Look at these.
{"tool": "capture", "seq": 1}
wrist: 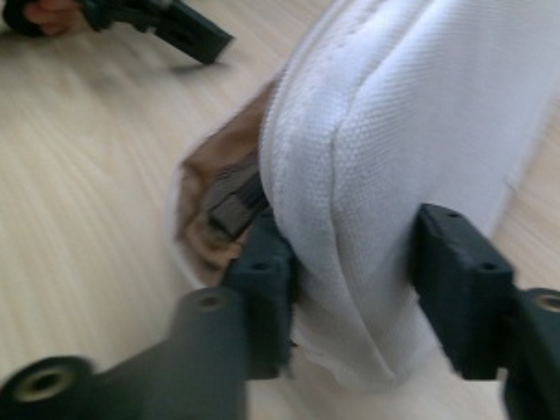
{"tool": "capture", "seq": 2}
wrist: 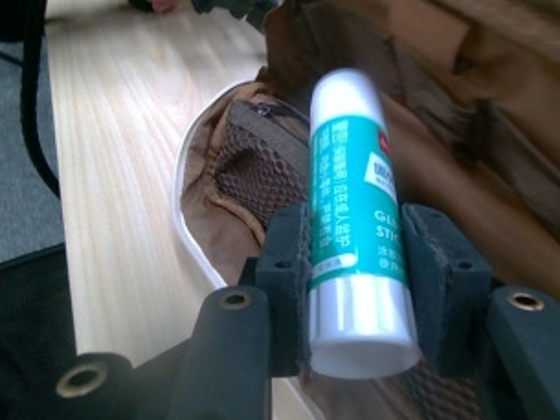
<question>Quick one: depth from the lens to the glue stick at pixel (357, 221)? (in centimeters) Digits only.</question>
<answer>9</answer>
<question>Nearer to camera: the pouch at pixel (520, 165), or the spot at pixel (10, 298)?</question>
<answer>pouch at pixel (520, 165)</answer>
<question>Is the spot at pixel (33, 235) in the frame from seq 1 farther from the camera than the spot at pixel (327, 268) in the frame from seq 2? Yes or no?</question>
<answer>yes</answer>
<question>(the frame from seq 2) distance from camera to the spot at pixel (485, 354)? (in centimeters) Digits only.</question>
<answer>7</answer>
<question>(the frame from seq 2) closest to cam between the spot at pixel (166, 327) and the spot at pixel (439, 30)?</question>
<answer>spot at pixel (439, 30)</answer>
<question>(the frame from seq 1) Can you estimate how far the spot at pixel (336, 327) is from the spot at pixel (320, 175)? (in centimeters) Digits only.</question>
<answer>4</answer>
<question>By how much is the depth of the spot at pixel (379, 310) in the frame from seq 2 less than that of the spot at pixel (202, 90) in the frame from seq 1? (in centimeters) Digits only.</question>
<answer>16</answer>
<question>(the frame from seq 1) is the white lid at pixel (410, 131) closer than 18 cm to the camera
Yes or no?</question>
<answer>yes</answer>
